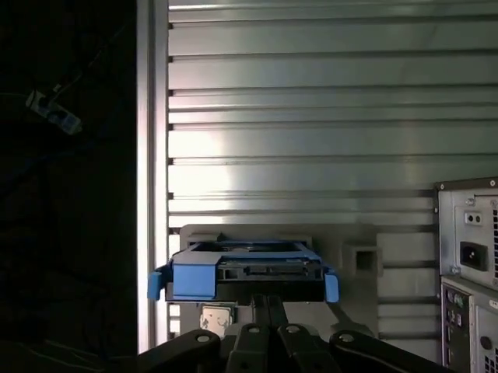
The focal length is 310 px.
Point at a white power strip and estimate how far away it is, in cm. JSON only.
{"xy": [54, 113], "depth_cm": 118.0}
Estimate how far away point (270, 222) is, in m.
0.347
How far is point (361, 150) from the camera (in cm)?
34.6
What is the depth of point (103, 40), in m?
1.194
